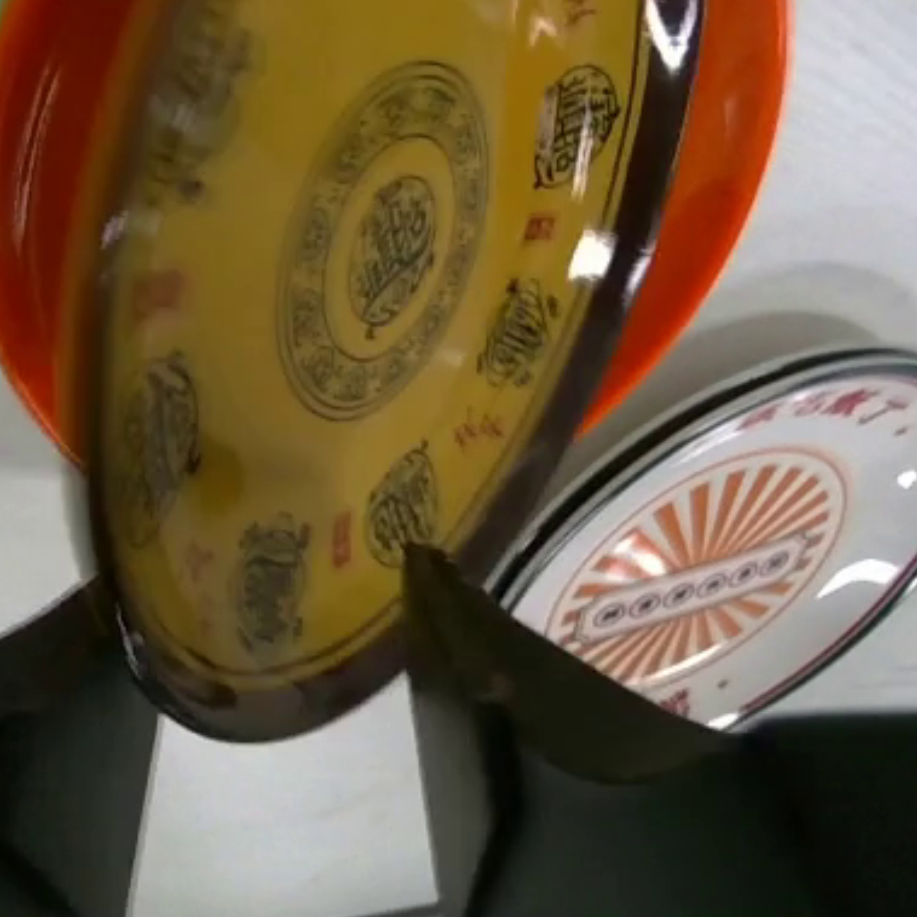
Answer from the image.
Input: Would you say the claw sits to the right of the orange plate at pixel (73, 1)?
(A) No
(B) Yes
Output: (B)
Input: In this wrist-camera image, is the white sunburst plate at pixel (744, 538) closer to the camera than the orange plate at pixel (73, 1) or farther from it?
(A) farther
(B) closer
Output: (A)
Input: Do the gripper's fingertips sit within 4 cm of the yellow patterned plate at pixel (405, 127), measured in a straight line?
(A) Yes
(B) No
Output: (B)
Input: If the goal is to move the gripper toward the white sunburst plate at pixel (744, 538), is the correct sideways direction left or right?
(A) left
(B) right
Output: (B)
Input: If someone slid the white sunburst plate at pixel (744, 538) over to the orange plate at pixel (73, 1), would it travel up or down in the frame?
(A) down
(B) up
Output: (B)
